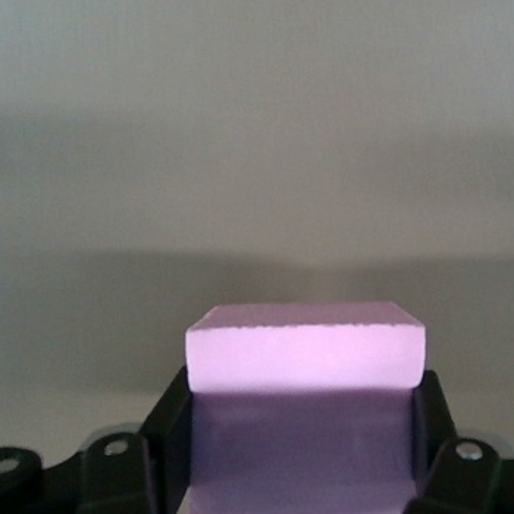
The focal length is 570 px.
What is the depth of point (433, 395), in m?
0.141
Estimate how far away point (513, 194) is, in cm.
26.4
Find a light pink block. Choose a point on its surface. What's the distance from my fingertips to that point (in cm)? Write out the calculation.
Where the fingertips would meet: pixel (308, 413), depth ~ 16.4 cm
Light pink block: pixel (301, 386), depth ~ 13.6 cm
Ahead = object depth - fingertip depth = 13.6 - 16.4 = -2.8 cm
Right of the fingertips ~ 0.0 cm
Down from the fingertips ~ -1.7 cm
Straight-line distance = sqrt(ahead**2 + right**2 + down**2) = sqrt((-2.8)**2 + 0.0**2 + (-1.7)**2) = 3.3 cm
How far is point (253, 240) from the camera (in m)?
0.259
